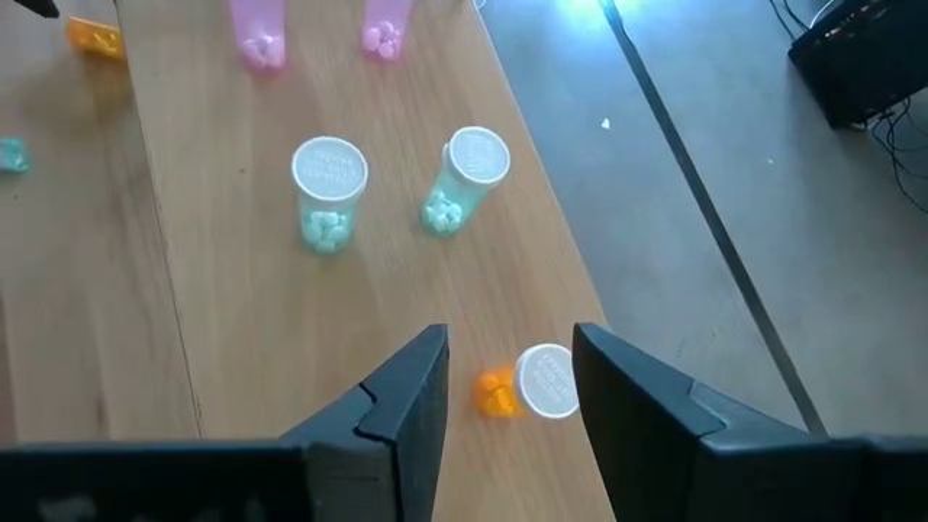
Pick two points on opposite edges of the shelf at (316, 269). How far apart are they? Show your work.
Actual span ≈ 19.4 cm
Opposite edges: (177, 297), (564, 220)
Span in pixels = √((564 − 177)² + (297 − 220)²) = 395 px
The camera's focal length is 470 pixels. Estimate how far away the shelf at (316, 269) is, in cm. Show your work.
Distance = focal length × actual span / span in pixels = 470 × 19.4 / 395 = 23.1 cm
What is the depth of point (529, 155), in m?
0.27
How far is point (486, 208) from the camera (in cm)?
25.3
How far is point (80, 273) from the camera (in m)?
0.31
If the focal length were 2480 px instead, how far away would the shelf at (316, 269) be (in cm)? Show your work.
Distance = focal length × actual span / span in pixels = 2480 × 19.4 / 395 = 121.8 cm
